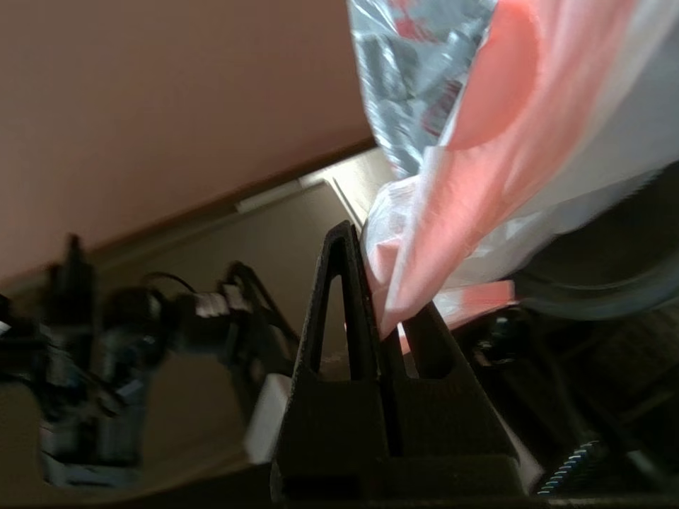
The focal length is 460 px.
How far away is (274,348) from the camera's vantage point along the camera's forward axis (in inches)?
21.86

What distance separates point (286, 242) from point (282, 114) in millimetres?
802

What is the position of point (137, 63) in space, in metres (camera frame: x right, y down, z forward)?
(-0.262, -0.247, 0.578)

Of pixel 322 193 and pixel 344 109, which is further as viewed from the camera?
pixel 322 193

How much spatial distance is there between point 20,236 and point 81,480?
1.173 ft

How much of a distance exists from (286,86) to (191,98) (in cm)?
13.9

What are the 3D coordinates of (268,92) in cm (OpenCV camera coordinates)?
(-10.6, -23.7, 66.4)

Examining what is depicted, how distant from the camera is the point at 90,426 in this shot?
59.6 cm

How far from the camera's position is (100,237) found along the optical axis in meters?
0.68

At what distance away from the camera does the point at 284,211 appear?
153.6cm

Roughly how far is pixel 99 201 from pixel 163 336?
0.752 feet

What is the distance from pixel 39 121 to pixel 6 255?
0.692ft

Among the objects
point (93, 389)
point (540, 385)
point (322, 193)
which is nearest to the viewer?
point (540, 385)

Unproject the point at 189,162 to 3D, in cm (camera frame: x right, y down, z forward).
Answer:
(-22.6, -13.7, 67.6)

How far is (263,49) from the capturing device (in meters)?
0.63

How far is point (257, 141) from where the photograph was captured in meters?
0.70

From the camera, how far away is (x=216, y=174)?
2.306 feet

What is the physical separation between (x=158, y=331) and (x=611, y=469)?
1.655 ft

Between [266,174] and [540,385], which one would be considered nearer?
[540,385]

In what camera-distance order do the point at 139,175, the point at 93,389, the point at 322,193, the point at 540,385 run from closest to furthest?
the point at 540,385, the point at 93,389, the point at 139,175, the point at 322,193

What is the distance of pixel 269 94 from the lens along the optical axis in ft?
2.18

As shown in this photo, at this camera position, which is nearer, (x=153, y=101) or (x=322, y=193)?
(x=153, y=101)

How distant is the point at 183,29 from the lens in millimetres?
577
